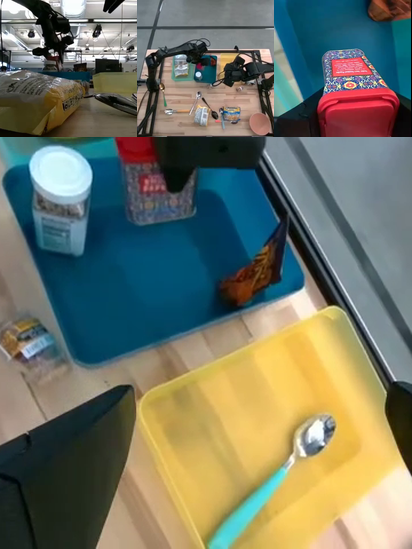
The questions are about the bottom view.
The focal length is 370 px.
gripper-frame up/down to the white-capped jar at (58, 200) ... 5.6 cm up
the brown wrapper at (254, 273) distance along gripper axis ... 26.8 cm
fingers-to-teal handle at (278, 474) vertical offset, tool frame ... 21.7 cm down
the yellow tray at (213, 400) along-axis offset from the fingertips ... 25.7 cm
forward TCP travel left to the teal handle at (278, 474) ... 22.6 cm
the white-capped jar at (58, 200) L/R of the gripper ... left
